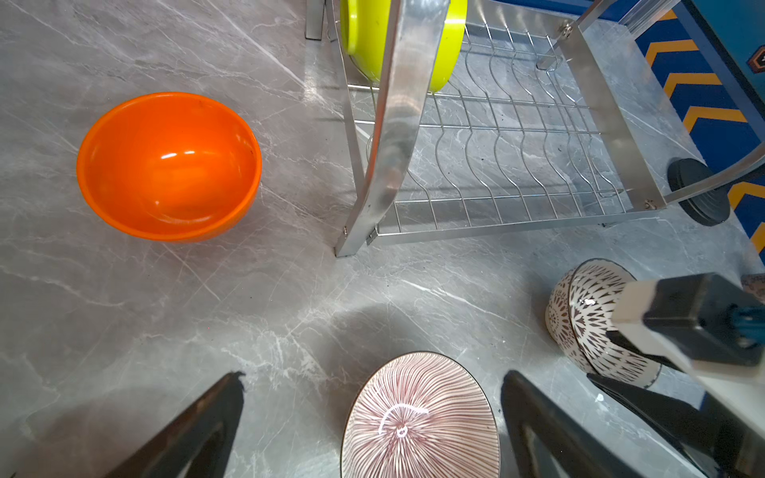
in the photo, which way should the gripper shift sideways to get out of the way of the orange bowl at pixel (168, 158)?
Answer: right
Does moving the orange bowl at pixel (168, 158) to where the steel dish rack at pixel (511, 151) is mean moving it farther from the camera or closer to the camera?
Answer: farther
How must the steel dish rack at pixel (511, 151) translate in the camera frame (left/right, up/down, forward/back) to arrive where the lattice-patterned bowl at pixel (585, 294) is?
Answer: 4.6 centimeters right, 16.8 centimeters down, 7.1 centimeters back
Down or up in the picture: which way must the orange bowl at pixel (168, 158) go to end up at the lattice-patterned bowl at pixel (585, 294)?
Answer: down
